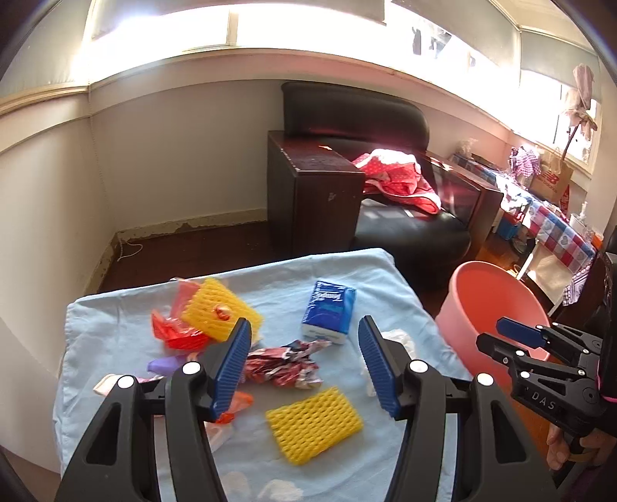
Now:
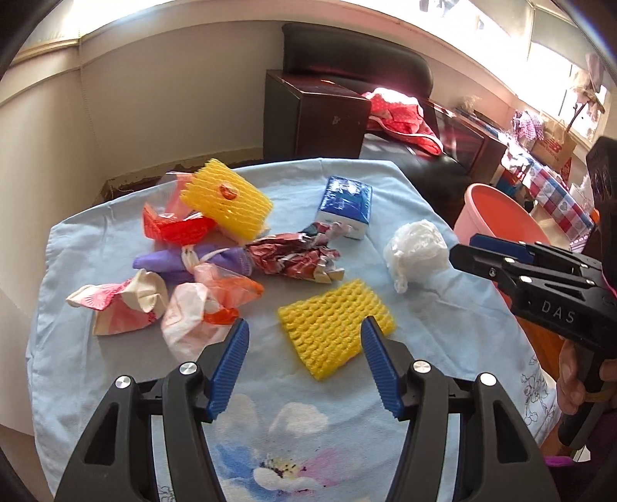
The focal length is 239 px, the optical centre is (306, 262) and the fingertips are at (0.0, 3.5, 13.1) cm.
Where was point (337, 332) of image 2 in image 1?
[311, 433]
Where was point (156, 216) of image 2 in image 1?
[163, 319]
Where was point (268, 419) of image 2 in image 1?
[257, 490]
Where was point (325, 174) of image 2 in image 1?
[314, 273]
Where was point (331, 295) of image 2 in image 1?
[309, 402]
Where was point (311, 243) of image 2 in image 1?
[294, 357]
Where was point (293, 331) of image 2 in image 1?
[277, 430]
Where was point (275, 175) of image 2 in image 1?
[267, 278]
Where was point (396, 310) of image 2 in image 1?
[366, 409]
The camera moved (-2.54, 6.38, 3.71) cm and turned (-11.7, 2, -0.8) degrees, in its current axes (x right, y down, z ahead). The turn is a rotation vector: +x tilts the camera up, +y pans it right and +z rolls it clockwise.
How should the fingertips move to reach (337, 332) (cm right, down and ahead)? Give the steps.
Same point in image 1: (311, 433)
Lens distortion: large, but it has little effect on this depth
Corrected for the turn = (311, 433) rotated by (11.7, -2, 0.8) degrees = (301, 368)
Disparity in x = 301 - 337 = -36 px
Pixels from centre = 301 - 306 = -5 px
Depth = (focal length * move right - pixels from centre * move ahead) / disparity = (239 * (-2.54) - (-5) * 3.71) / (-36) = (-607.06 - (-18.55)) / (-36) = -588.51 / (-36) = 16.3 cm
Right of the camera: about 2.2 cm
Down from the camera: about 5.0 cm
From the fingertips = (right, down, depth) - fingertips = (2.2, 5.0, 16.3) - (0.0, 3.5, 13.1) = (2.2, 1.5, 3.2) cm
Between the fingers? no
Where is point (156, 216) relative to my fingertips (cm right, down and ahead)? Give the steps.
Same point in image 1: (163, 319)
Lens distortion: too large to triangulate
Estimated depth: about 18.9 cm
Right of the camera: about -14.1 cm
Down from the camera: about -4.3 cm
From the fingertips = (right, down, depth) - fingertips = (-14.1, -4.3, 18.9) - (0.0, 3.5, 13.1) = (-14.1, -7.8, 5.8) cm
Between the fingers? no
